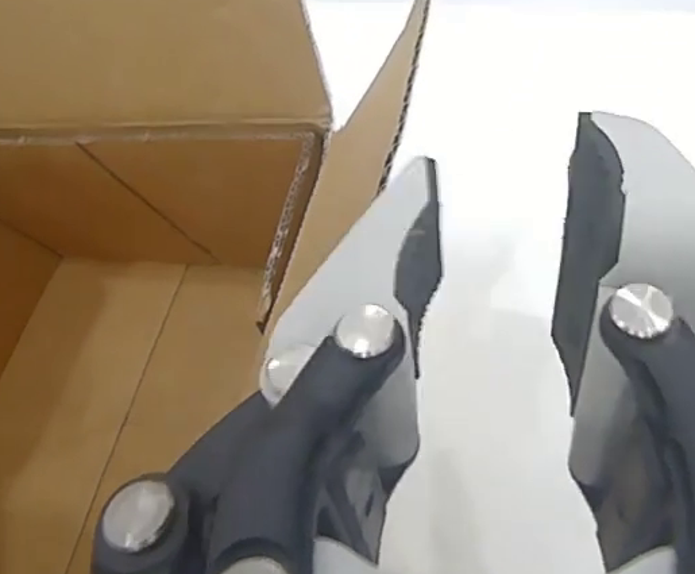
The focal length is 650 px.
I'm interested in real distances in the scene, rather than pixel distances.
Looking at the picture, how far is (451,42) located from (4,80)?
1.010ft

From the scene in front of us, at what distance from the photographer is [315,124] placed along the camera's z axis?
0.31 meters

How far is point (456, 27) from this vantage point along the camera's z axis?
51.9 centimetres

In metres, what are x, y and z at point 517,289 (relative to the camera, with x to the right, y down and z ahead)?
(0.102, 0.004, 0.409)

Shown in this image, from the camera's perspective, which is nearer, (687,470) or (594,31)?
(687,470)

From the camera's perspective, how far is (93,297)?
531 mm

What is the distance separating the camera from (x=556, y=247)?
40.9cm

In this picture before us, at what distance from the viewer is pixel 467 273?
427 millimetres

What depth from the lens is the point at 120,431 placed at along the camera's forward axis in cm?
47.4

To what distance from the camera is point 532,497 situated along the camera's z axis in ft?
1.18

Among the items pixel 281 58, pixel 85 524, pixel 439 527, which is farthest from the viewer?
pixel 85 524

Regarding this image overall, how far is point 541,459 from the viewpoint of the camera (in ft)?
1.20

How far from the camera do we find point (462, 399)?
397 mm

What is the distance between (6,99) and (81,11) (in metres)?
0.09

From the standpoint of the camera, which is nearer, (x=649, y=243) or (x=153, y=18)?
(x=649, y=243)

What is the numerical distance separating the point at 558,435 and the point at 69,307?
1.203ft

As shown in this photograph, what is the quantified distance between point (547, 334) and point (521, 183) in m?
0.11

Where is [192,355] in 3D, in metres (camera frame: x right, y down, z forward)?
(-0.103, 0.044, 0.476)

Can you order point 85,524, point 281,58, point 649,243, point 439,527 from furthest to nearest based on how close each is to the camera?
point 85,524, point 439,527, point 281,58, point 649,243

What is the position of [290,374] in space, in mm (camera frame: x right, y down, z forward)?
(-8, 11, 92)

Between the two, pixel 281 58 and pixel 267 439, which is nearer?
pixel 267 439

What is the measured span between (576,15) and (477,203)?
0.620 feet

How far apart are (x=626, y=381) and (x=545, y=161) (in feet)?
1.27
